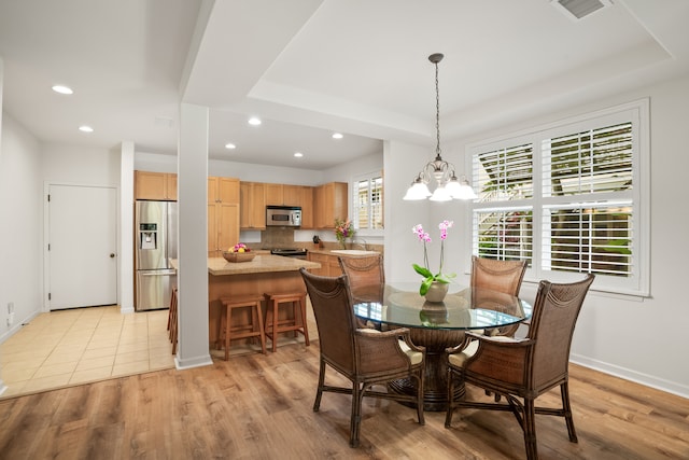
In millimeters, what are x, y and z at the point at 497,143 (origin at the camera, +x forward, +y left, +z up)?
(3916, -1738, 976)

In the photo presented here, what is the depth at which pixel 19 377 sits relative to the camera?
2875 millimetres

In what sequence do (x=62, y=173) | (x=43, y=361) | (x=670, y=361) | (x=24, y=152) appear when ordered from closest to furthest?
(x=670, y=361), (x=43, y=361), (x=24, y=152), (x=62, y=173)

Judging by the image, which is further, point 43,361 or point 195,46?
point 43,361

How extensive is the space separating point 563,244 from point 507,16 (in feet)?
7.13

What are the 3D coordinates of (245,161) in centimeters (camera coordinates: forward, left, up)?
(650, 185, 130)

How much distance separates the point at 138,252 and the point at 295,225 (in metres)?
2.72

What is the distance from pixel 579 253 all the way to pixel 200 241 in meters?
3.49

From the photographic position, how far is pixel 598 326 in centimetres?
310

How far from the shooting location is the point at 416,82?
3152mm

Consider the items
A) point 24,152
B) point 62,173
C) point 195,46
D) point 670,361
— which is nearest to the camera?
point 195,46

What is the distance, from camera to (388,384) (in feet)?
8.82

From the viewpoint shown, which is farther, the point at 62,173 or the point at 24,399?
the point at 62,173

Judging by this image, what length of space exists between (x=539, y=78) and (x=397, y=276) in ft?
8.51

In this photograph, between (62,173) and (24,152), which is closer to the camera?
(24,152)

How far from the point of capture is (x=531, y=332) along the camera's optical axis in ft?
5.98

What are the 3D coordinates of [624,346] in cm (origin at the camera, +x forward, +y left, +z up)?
(293, -237, -98)

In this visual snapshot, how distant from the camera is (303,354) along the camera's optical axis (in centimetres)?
347

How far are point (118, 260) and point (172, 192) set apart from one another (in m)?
1.40

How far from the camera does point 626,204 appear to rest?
9.64 feet

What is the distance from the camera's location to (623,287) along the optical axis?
295 centimetres

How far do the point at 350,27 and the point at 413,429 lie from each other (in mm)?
2621

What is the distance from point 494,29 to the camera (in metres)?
2.32
